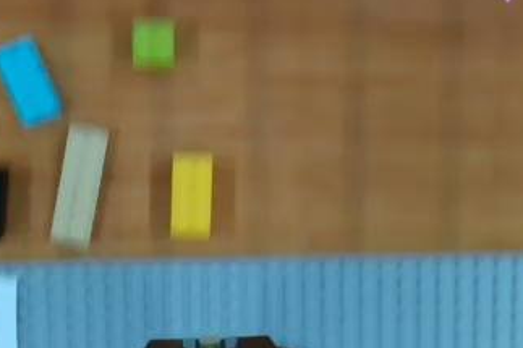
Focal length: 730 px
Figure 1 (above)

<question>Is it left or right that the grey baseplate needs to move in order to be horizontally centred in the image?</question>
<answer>left</answer>
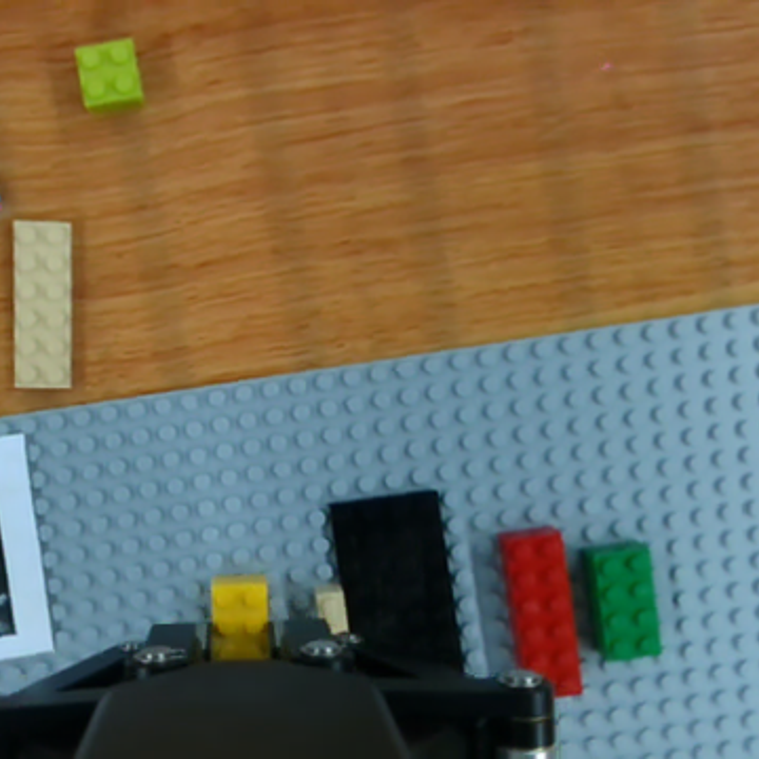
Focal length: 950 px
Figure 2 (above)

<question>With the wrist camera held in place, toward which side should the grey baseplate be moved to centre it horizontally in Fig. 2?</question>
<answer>left</answer>
